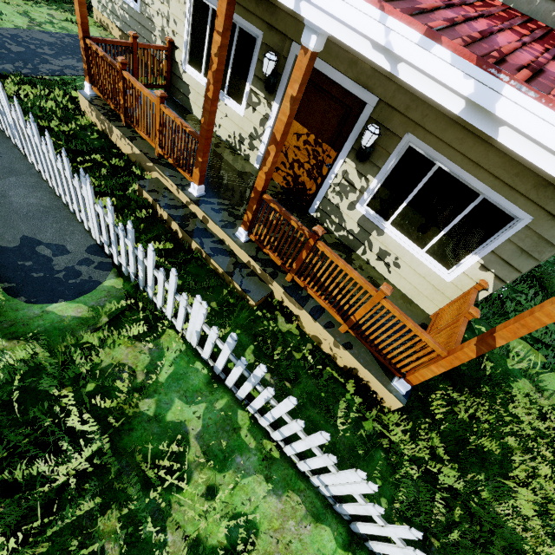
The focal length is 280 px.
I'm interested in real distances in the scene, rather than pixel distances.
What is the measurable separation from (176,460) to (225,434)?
537 millimetres

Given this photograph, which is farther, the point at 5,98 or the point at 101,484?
the point at 5,98

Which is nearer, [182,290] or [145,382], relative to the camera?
[145,382]

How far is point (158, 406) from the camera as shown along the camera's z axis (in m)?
3.12

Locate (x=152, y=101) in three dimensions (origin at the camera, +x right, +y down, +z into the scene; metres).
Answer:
(-2.04, -2.86, 4.53)

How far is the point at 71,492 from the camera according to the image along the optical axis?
8.00 feet

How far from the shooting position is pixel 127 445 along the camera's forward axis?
288cm

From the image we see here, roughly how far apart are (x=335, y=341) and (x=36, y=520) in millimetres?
3534

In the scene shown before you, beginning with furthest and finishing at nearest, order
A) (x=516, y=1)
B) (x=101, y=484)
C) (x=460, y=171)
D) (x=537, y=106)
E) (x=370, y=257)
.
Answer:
(x=370, y=257) > (x=460, y=171) > (x=516, y=1) > (x=101, y=484) > (x=537, y=106)

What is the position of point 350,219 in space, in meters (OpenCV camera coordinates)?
(1.37, -1.08, 5.19)

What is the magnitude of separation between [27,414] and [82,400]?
47 centimetres

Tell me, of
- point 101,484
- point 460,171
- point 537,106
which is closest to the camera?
point 537,106

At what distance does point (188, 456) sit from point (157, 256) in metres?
2.80

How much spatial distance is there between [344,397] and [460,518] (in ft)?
6.27

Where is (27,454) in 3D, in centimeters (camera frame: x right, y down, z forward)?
(-221, 157, 246)

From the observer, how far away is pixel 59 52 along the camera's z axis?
6.86 meters

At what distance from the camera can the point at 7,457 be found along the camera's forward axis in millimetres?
2580

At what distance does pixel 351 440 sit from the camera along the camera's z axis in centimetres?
355

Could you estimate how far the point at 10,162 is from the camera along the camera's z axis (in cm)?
446

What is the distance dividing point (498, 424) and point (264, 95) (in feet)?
22.6

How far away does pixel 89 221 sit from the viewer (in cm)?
400

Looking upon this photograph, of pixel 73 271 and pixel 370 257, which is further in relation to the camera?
pixel 370 257

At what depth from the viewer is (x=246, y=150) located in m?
6.02
